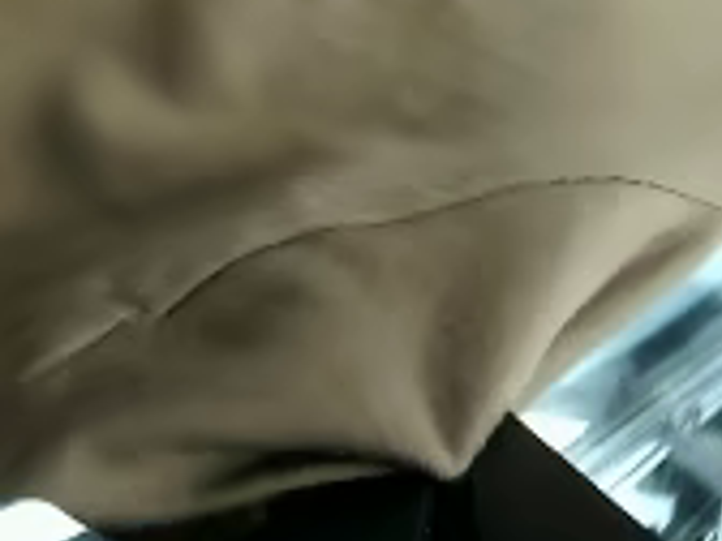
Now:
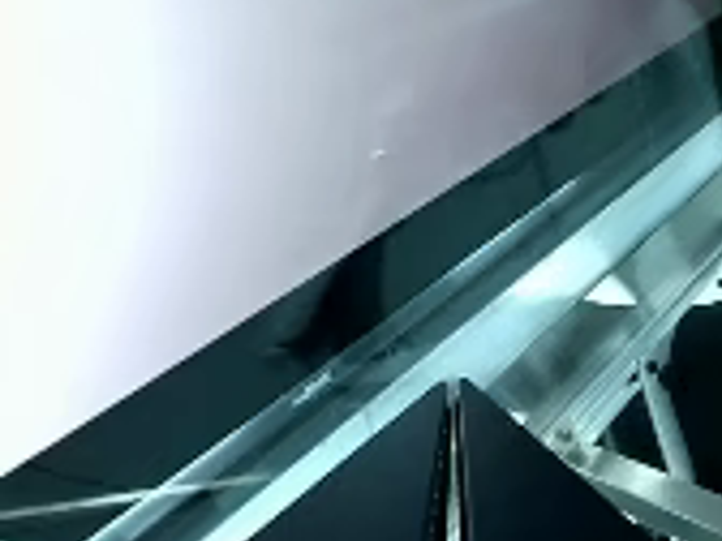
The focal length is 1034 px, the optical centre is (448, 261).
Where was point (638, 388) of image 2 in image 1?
out of view
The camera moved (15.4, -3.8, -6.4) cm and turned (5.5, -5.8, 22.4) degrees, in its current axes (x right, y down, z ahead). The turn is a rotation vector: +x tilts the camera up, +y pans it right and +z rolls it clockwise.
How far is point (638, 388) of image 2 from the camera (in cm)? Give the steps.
Match in image 1: out of view, so can't triangulate
Depth ≈ 68.7 cm
